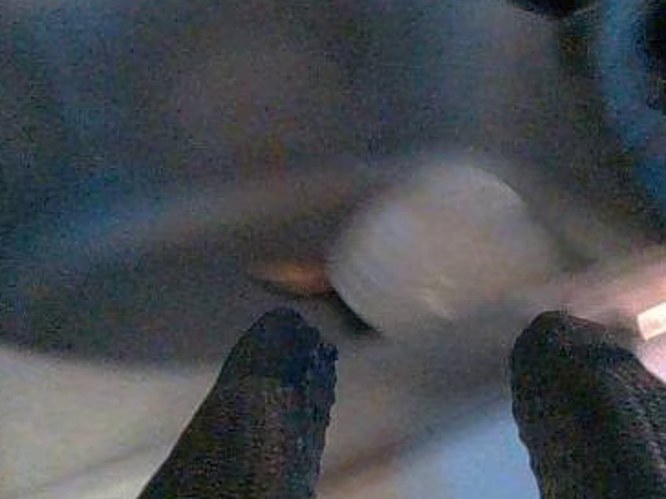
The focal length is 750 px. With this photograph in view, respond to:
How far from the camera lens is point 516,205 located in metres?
0.496

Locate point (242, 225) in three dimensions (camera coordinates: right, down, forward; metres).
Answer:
(-0.066, -0.017, 0.554)

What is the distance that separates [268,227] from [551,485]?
486mm

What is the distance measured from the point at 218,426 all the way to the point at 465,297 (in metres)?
0.362

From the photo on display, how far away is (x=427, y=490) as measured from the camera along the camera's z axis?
0.467 ft

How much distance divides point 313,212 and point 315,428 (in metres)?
0.494

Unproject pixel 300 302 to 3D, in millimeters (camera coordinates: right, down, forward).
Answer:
(-21, 37, 499)

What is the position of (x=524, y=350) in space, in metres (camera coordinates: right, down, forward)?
(0.025, 0.013, 0.095)

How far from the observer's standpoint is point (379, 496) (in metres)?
0.141

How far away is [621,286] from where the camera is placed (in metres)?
0.192

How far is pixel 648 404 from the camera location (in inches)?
2.83

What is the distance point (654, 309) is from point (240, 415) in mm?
144

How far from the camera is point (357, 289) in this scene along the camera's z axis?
473 mm

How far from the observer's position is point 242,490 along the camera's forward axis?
6.6 cm

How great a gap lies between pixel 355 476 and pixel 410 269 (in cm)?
31.2

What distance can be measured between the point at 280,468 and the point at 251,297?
0.432 meters

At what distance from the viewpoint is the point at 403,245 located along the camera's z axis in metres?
0.469

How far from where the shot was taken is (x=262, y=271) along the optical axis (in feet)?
1.704
